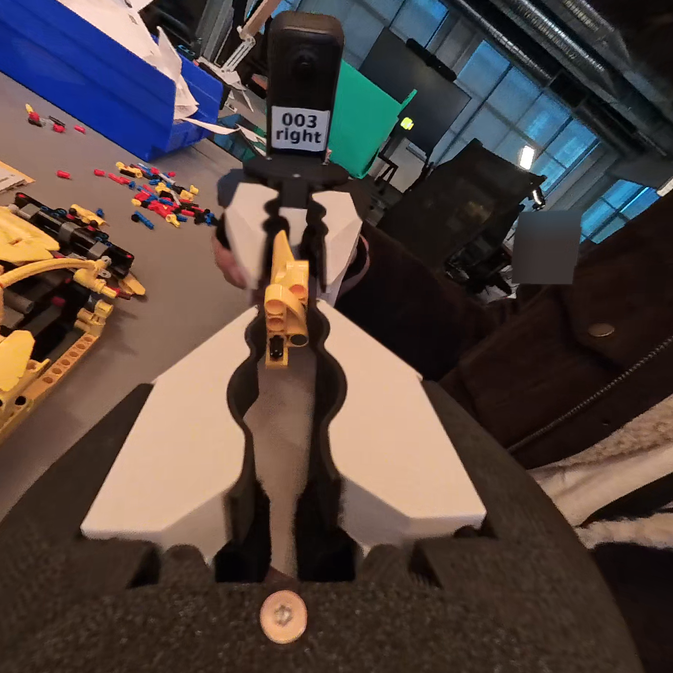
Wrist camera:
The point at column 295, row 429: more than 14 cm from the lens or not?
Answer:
Yes
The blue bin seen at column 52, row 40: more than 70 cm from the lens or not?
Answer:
No
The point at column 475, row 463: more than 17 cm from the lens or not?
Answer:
No
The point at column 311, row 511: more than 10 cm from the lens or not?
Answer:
Yes
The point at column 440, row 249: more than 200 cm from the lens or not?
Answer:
No
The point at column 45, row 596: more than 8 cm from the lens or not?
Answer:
No
